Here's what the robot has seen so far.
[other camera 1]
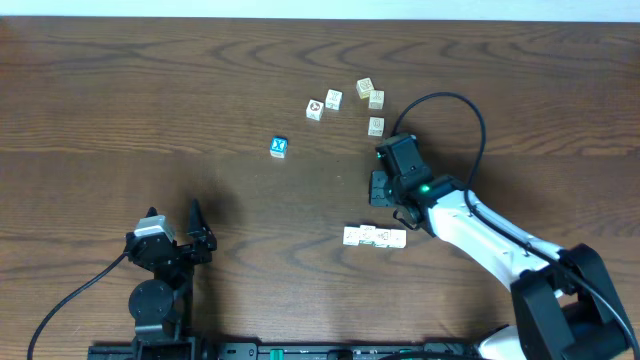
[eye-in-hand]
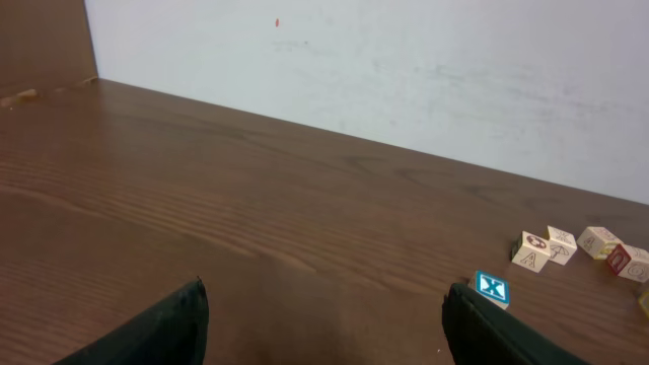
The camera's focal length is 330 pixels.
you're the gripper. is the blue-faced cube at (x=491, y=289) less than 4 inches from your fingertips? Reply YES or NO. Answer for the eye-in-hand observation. NO.
